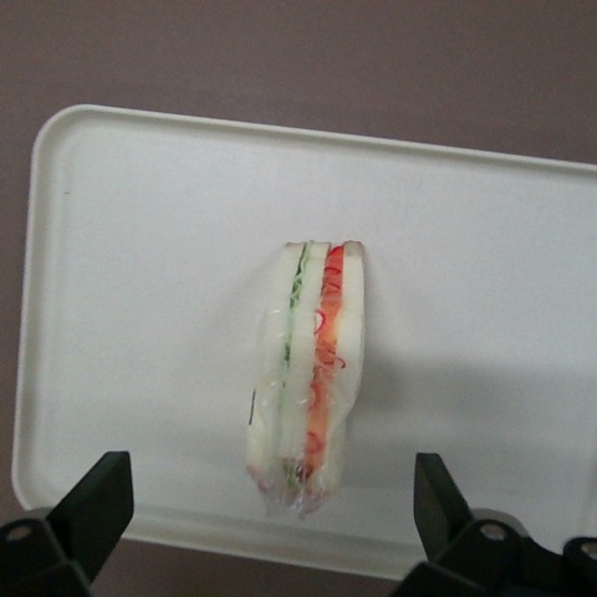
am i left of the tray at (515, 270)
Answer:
yes
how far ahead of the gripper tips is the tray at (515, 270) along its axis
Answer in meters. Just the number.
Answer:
0.137
